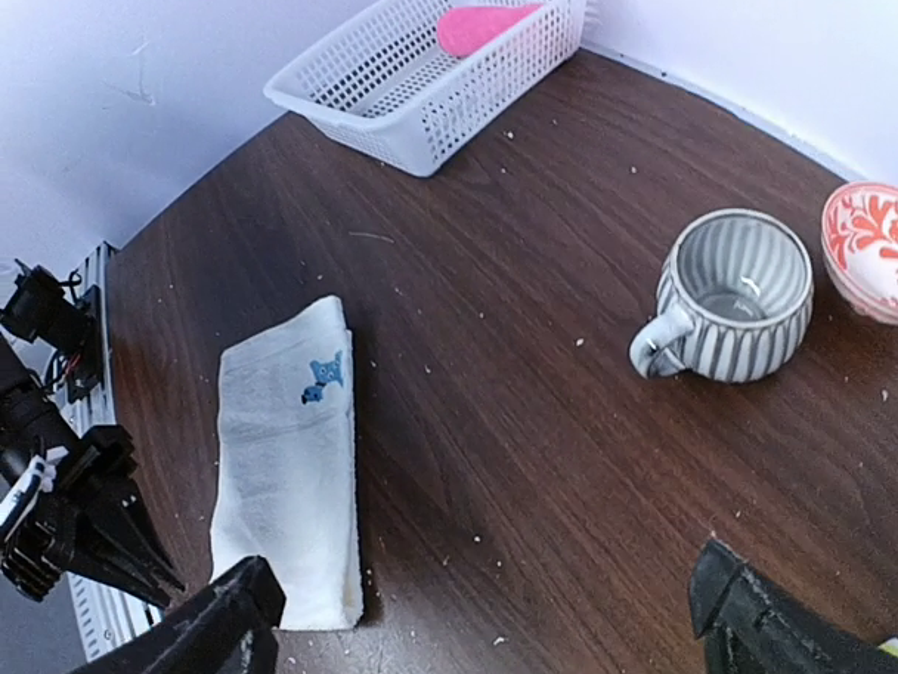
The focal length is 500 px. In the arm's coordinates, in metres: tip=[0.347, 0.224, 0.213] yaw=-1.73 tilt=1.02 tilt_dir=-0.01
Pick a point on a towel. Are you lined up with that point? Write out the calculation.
Towel: at (287, 510)
Going straight down, the gripper lands at: (572, 605)
Gap right in the picture ≈ -0.198 m
Gap up in the picture ≈ 0.064 m
Picture right, in the arm's axes = (cos(yaw), sin(yaw)) = (cos(-1.73), sin(-1.73)) = (-0.159, -0.987)
Picture up, in the arm's axes = (-sin(yaw), cos(yaw)) = (0.987, -0.159)
Move = gap right · picture right + gap up · picture up = -0.198 · (-0.159, -0.987) + 0.064 · (0.987, -0.159) = (0.095, 0.185) m
Goal = tip + move = (0.347, 0.224) + (0.095, 0.185) = (0.442, 0.409) m
Distance to move = √(0.095² + 0.185²) = 0.208 m
Lined up (within 0.02 m)? 0.208 ≥ 0.02, so no
